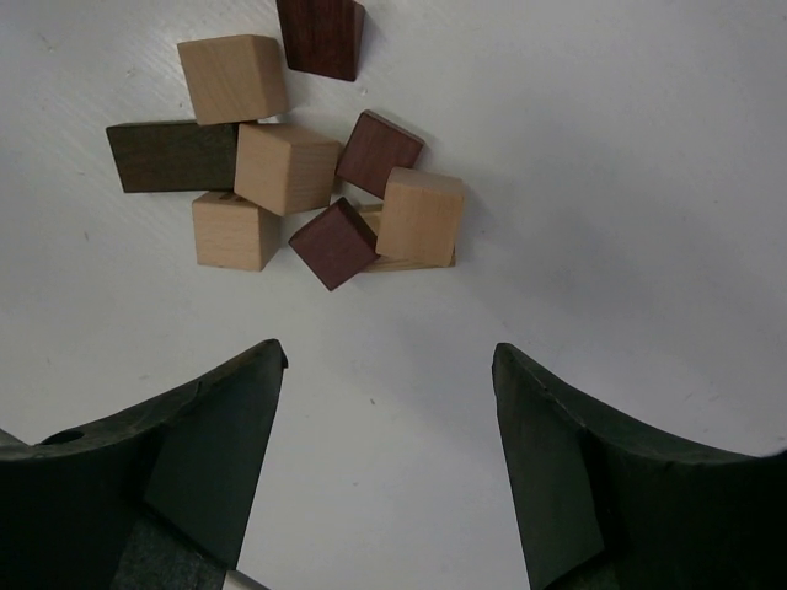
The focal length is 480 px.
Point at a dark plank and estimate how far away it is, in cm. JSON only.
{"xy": [167, 156], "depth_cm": 21.4}
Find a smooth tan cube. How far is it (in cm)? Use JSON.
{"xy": [234, 73], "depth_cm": 18.3}
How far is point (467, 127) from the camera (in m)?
0.213
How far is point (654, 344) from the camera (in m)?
0.253
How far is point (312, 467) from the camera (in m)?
0.310
